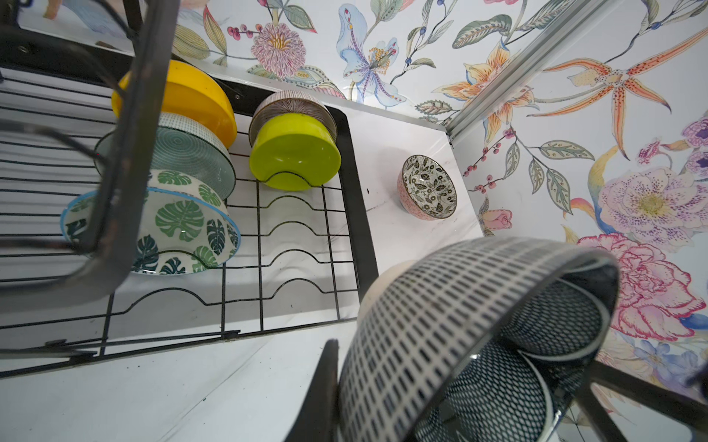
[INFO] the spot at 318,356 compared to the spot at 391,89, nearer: the spot at 318,356
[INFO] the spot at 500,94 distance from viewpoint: 0.565 m
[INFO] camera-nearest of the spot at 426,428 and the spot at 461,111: the spot at 426,428
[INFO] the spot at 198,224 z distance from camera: 0.268 m
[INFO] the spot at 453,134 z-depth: 0.672 m
